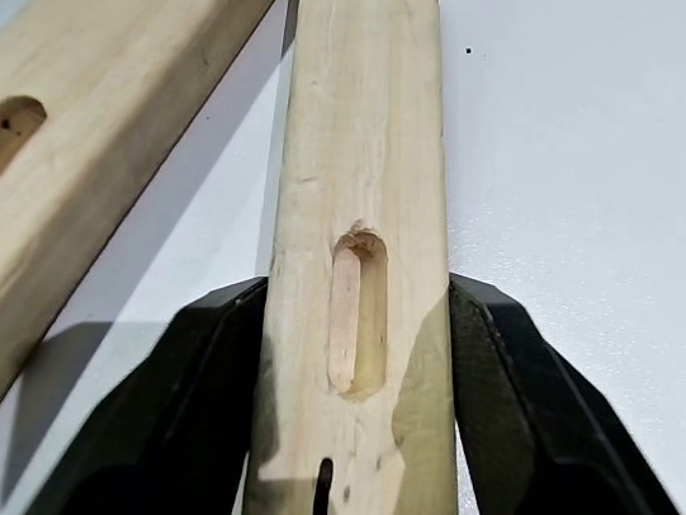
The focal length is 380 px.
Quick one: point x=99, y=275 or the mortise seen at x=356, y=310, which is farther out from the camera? point x=99, y=275
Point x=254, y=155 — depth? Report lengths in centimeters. 12.7
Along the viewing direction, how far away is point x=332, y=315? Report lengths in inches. 3.3
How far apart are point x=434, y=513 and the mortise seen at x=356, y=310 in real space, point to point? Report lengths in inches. 1.6
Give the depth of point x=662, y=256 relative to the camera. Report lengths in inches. 4.6
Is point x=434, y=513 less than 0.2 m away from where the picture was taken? yes
